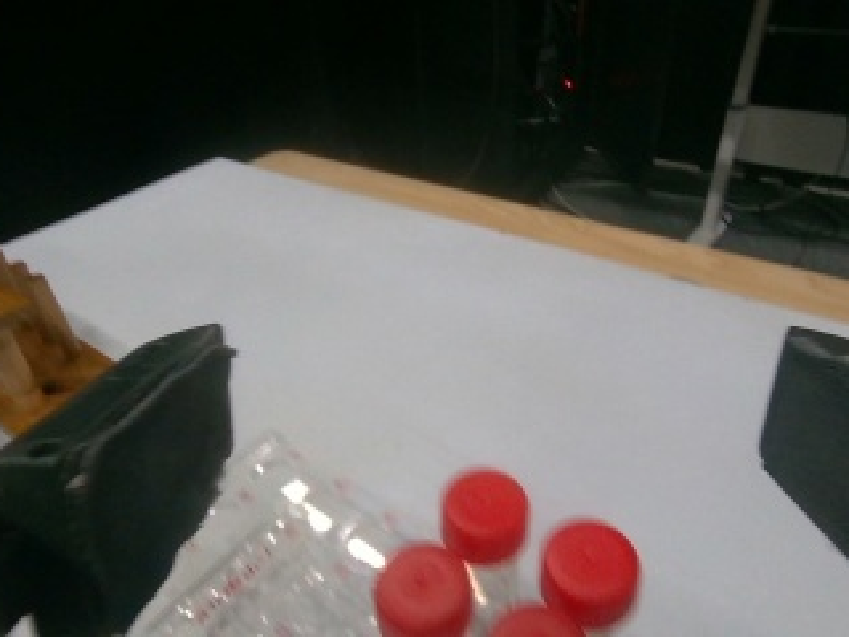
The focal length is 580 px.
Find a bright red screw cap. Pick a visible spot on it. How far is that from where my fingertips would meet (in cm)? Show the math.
Where the fingertips would meet: pixel (482, 351), depth: about 11.2 cm
Bright red screw cap: pixel (423, 595), depth: about 11.8 cm
Forward = object depth - fingertip depth = 11.8 - 11.2 = 0.6 cm
Right of the fingertips: about -1.2 cm
Down from the fingertips: about 5.0 cm
Total distance = sqrt(forward^2 + right^2 + down^2) = sqrt(0.6^2 + (-1.2)^2 + 5.0^2) = 5.2 cm
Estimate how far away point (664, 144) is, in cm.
209.1
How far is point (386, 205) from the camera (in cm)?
57.0
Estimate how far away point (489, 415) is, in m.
0.332
